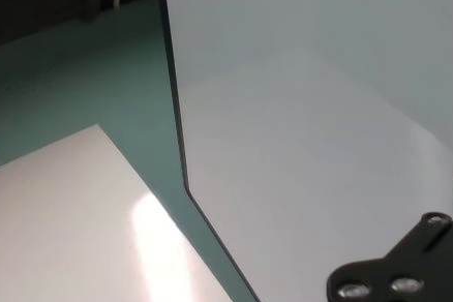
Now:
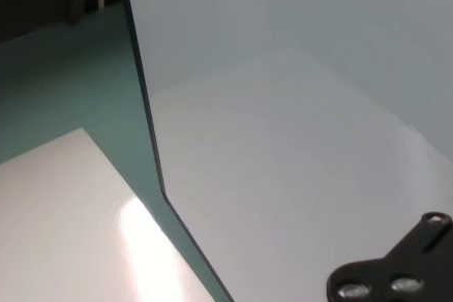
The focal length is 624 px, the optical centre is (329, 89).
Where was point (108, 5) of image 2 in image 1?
[123, 4]
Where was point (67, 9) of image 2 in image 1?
[83, 7]
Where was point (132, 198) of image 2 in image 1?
[147, 194]
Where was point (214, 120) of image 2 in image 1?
[248, 115]
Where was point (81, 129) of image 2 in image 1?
[95, 126]
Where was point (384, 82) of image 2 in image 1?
[436, 76]
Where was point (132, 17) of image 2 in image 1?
[166, 13]
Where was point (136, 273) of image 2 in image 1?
[151, 269]
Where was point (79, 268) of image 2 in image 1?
[94, 263]
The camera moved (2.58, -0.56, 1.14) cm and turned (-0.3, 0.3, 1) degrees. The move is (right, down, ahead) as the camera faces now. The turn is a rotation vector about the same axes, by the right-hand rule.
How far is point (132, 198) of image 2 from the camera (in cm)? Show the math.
In image 1: (147, 194)
Lens distortion: small
With the camera's turn undone = (147, 194) rotated by (0.3, -0.3, -1) degrees = (145, 194)
Shift in x = 145 − 132 = 13 px
Pixels from centre = 145 − 329 = -184 px
Depth = (focal length × move right − pixels from centre × move ahead) / shift = (624 × 2.58 − (-184) × 1.14) / 13 = (1609.92 − (-209.76)) / 13 = 1819.68 / 13 = 140.0 cm
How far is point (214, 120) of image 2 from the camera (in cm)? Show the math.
In image 1: (248, 115)
Lens distortion: small
With the camera's turn undone = (248, 115) rotated by (0.3, -0.3, -1) degrees = (245, 113)
Shift in x = 245 − 214 = 31 px
Pixels from centre = 245 − 329 = -84 px
Depth = (focal length × move right − pixels from centre × move ahead) / shift = (624 × 2.58 − (-84) × 1.14) / 31 = (1609.92 − (-95.76)) / 31 = 1705.68 / 31 = 55.0 cm
